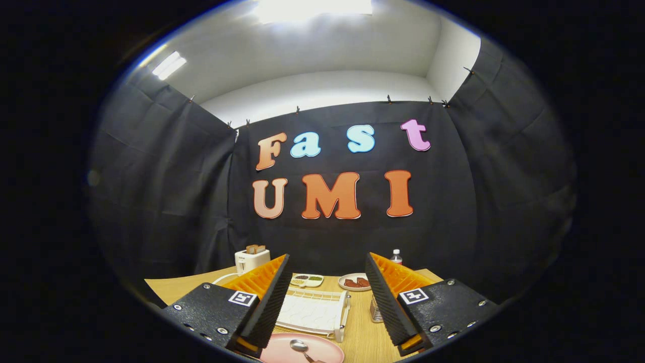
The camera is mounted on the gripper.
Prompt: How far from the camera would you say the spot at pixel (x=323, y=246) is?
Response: Estimated at 34.1 inches.

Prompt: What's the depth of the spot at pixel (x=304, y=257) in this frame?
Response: I'd say 34.1 inches.

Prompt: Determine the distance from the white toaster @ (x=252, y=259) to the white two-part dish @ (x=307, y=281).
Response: That's roughly 10.9 inches.

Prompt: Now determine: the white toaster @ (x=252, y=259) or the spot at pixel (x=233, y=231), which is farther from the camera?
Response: I'd go with the spot at pixel (x=233, y=231).

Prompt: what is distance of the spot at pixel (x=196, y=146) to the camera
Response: The camera is 34.7 inches from the spot at pixel (x=196, y=146).

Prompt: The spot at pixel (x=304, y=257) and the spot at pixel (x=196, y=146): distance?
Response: 45.2 inches or so.

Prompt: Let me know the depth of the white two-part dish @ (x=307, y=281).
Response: That's 25.7 inches.

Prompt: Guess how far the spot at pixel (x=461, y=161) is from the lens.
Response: It's about 32.3 inches away.

